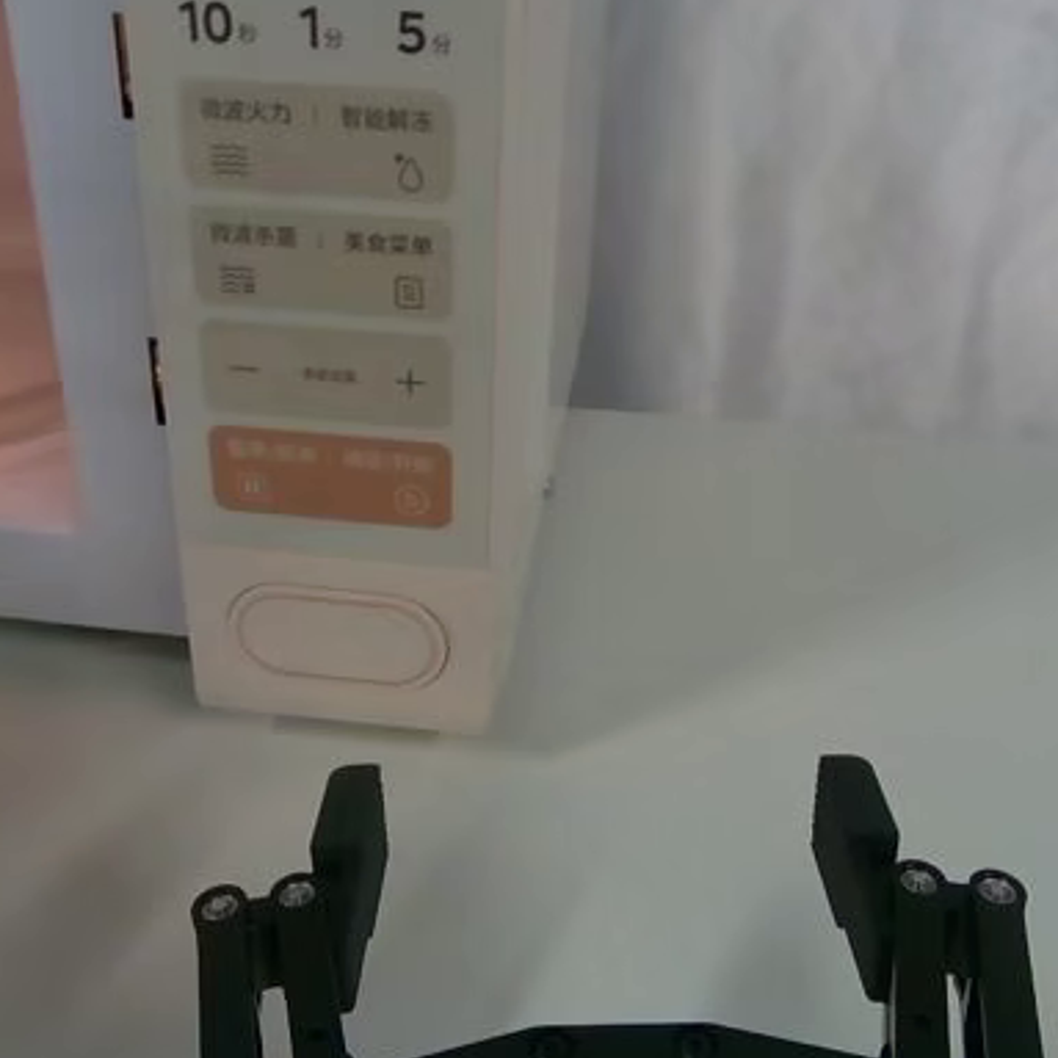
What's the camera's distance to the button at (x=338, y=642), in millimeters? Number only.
280
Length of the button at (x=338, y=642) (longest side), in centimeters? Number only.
5.8
